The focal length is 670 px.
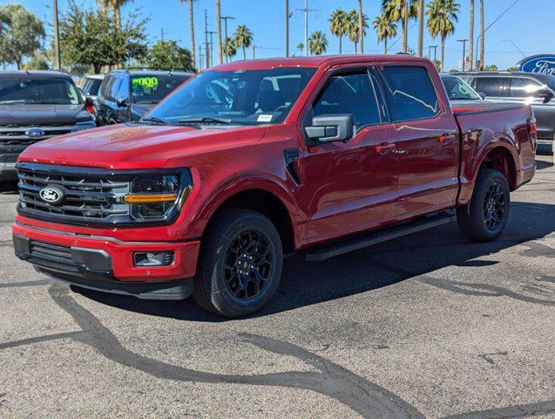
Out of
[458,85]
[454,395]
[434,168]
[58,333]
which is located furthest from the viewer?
[458,85]

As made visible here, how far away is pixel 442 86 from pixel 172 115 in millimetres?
2813

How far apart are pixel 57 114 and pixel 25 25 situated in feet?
211

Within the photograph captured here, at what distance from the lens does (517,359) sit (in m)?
4.25

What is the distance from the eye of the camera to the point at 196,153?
458cm

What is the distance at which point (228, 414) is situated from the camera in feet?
11.4

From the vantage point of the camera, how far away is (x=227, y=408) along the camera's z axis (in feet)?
11.6

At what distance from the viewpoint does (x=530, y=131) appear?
25.8 feet

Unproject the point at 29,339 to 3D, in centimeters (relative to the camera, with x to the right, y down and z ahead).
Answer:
(-167, 87, 450)

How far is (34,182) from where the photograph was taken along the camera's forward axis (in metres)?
4.94

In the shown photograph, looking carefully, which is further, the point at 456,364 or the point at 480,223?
the point at 480,223

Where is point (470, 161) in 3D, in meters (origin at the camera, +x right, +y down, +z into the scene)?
(2.00, -0.50, 6.93)

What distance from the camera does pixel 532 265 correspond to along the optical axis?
6.56 metres

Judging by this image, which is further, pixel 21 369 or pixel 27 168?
pixel 27 168

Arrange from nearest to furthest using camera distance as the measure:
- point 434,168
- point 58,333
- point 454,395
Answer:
1. point 454,395
2. point 58,333
3. point 434,168

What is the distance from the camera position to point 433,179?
6453 millimetres

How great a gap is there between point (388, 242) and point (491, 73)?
10992mm

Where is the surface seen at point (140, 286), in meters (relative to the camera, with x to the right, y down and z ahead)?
(-0.93, 0.52, 4.55)

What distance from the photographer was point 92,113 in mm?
13727

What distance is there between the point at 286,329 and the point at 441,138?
277cm

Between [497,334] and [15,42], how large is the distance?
71.8 meters

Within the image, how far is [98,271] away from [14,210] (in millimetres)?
5394
